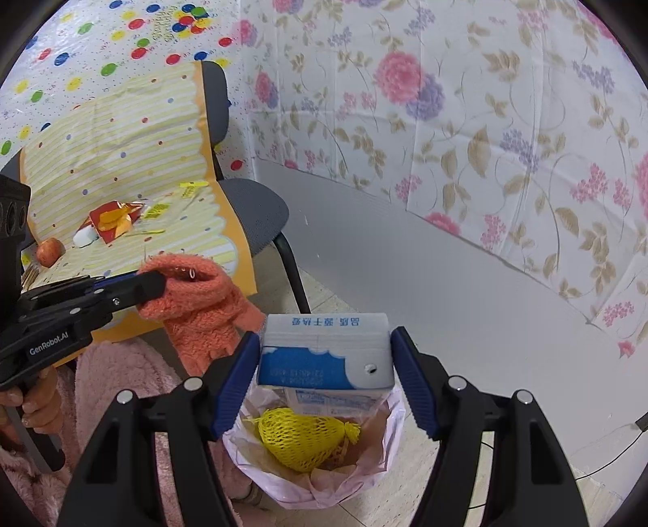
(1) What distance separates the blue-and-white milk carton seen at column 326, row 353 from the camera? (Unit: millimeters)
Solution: 110
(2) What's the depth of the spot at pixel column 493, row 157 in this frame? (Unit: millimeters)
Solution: 296
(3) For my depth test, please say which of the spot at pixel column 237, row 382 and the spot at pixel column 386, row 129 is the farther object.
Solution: spot at pixel column 386, row 129
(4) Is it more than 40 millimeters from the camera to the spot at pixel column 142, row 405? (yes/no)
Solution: Yes.
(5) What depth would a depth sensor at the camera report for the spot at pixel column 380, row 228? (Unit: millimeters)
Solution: 570
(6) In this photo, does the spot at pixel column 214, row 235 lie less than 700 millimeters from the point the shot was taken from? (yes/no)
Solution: Yes.
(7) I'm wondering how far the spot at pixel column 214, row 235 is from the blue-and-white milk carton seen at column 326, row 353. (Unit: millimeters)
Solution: 279
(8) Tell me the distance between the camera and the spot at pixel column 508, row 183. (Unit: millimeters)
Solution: 296
